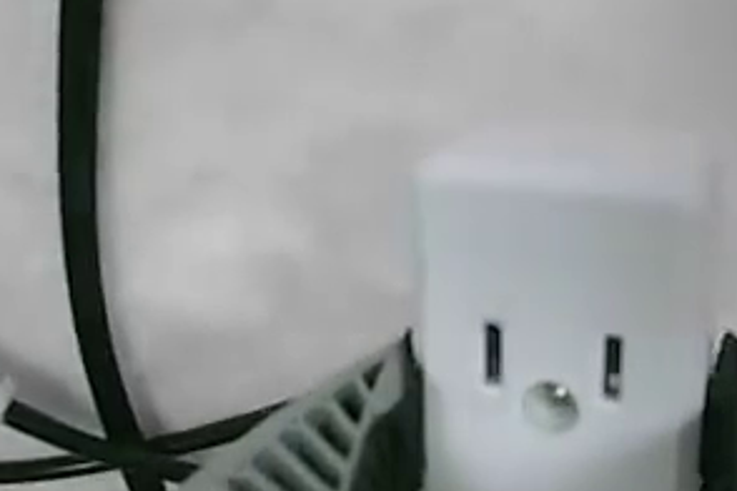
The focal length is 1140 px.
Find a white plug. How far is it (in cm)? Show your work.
Location: (567, 249)
Opposite edges: (427, 395), (703, 395)
Size in the image = 703 - 427 = 276 px
Actual size ≈ 2.8 cm
Distance = focal length · actual size / size in the image = 1140 · 2.8 / 276 = 11.6 cm
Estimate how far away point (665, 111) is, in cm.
15.3
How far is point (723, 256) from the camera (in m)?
0.17
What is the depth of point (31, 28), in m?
0.14
